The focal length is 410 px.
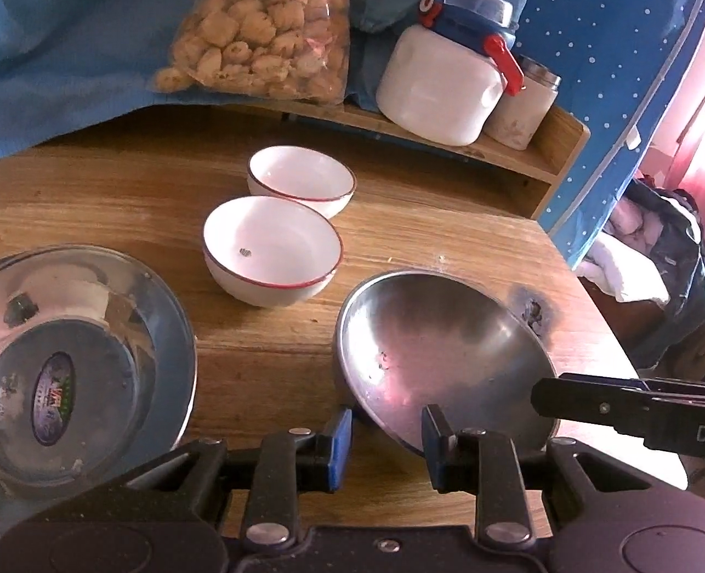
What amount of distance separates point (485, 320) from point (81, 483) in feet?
0.722

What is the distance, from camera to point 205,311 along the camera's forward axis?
0.763ft

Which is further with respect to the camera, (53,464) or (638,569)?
(53,464)

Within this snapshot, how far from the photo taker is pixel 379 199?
0.385 m

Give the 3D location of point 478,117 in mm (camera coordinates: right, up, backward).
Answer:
(113, 159, -345)

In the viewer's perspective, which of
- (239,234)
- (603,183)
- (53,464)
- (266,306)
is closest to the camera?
(53,464)

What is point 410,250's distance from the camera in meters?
0.338

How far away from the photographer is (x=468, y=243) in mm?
378

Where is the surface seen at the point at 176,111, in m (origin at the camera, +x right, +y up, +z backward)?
(-0.197, 0.196, -0.397)

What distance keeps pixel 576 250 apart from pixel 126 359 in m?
0.642

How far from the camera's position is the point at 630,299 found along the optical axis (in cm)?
105.0

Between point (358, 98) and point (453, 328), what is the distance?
0.254 m

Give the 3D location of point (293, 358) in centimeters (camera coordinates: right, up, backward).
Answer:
(-3.4, -4.1, -22.9)

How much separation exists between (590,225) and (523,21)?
0.336m

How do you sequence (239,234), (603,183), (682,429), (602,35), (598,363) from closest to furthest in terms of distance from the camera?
(682,429) < (239,234) < (598,363) < (602,35) < (603,183)

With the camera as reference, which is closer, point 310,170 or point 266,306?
point 266,306

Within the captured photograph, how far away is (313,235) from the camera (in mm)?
270

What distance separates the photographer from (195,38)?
260mm

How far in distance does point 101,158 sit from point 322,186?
0.679 feet

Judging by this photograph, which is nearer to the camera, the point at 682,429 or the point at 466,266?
the point at 682,429

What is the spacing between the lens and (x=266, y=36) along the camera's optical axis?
271 mm

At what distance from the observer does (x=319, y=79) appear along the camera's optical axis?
307 mm

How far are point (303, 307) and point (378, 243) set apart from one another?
0.335 feet
